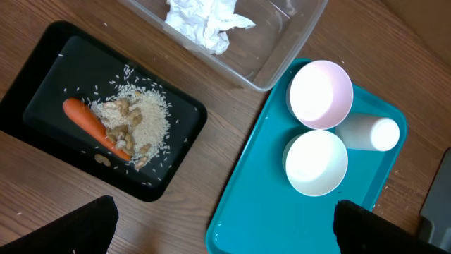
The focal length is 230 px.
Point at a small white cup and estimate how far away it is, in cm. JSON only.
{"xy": [367, 131], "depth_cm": 38.8}
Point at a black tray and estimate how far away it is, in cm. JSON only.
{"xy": [53, 74], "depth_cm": 36.7}
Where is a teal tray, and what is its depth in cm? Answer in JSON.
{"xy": [270, 219], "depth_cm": 45.1}
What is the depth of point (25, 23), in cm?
35.7
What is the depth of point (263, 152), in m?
0.438
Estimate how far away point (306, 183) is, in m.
0.438
